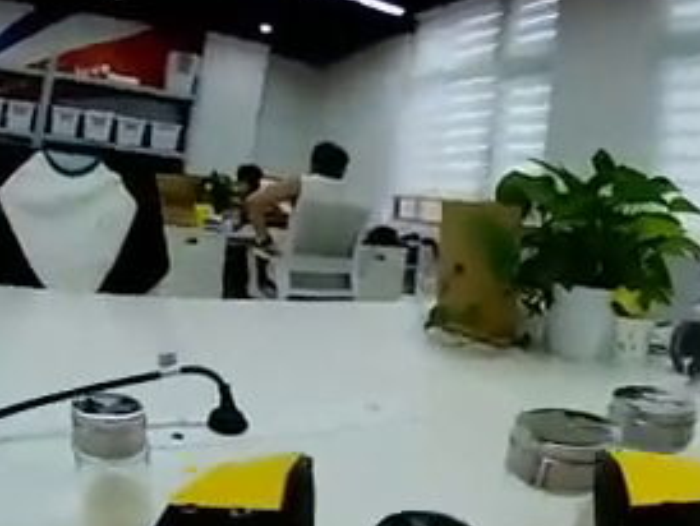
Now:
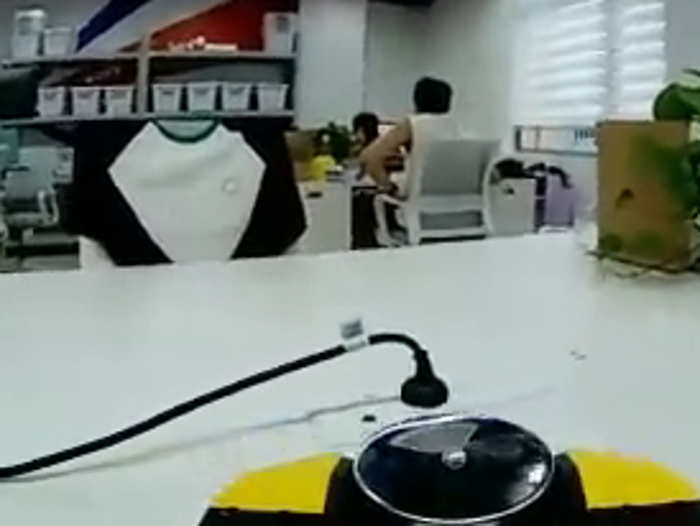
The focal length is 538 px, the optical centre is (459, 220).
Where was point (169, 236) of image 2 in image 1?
[44, 262]
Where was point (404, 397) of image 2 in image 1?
[210, 423]
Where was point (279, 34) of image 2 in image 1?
[181, 74]
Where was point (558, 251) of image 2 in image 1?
[392, 317]
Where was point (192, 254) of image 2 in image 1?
[63, 282]
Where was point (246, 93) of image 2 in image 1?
[140, 129]
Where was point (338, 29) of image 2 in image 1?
[237, 77]
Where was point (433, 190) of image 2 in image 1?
[305, 249]
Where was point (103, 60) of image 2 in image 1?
[11, 72]
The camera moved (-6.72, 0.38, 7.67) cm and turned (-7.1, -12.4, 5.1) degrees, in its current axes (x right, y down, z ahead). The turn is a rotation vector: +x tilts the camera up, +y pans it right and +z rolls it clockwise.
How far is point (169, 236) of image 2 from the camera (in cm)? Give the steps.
In image 1: (44, 262)
Lens distortion: too large to triangulate
Estimated depth ≈ 86.4 cm
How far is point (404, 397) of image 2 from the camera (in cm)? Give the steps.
In image 1: (210, 423)
Lens distortion: too large to triangulate
Estimated depth ≈ 39.0 cm
